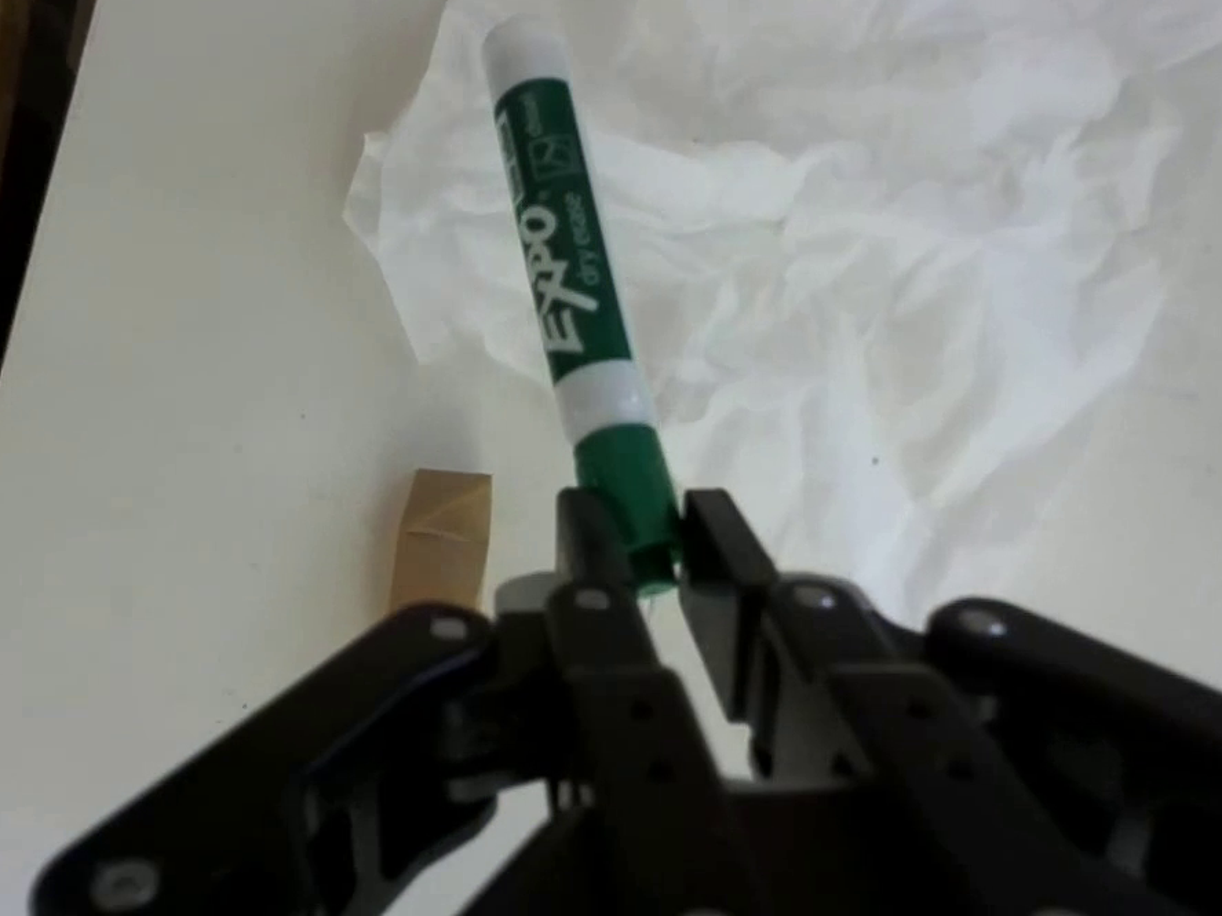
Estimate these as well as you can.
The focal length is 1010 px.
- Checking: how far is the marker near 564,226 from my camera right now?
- Somewhere near 0.192 meters.
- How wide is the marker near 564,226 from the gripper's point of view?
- It measures about 0.016 meters.
